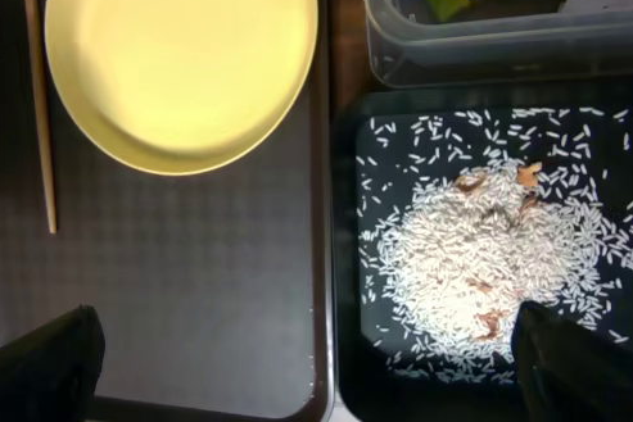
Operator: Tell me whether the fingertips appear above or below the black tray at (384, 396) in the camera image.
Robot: above
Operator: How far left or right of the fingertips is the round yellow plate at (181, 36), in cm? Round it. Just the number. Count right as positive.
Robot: -8
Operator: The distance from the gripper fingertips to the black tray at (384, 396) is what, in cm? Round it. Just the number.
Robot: 20
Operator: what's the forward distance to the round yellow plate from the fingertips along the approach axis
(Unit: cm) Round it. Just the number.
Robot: 22
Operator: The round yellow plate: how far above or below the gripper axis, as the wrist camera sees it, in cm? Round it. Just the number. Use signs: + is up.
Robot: 5
